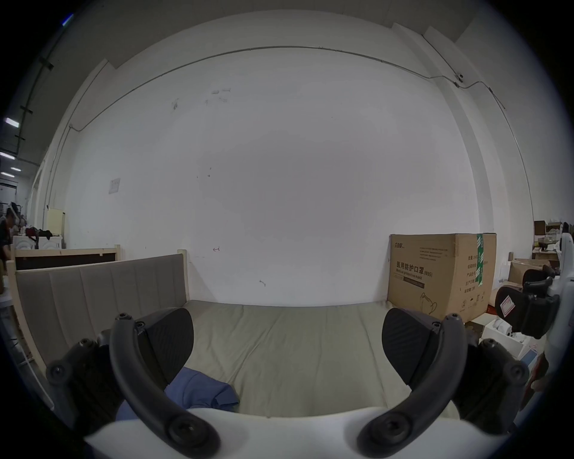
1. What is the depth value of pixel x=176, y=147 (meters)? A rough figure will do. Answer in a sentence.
The camera is separated from pixel x=176, y=147 by 1.17 m.
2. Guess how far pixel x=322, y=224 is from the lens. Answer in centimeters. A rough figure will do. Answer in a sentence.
The depth of pixel x=322, y=224 is 113 cm.
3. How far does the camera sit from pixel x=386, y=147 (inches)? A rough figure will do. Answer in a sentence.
Pixel x=386, y=147 sits 45 in from the camera.
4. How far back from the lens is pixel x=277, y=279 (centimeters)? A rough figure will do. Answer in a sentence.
Seen from the camera, pixel x=277, y=279 lies at a depth of 112 cm.
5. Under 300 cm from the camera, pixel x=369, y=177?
Yes.
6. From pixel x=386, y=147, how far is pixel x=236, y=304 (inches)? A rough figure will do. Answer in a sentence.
The distance of pixel x=386, y=147 from pixel x=236, y=304 is about 66 in.
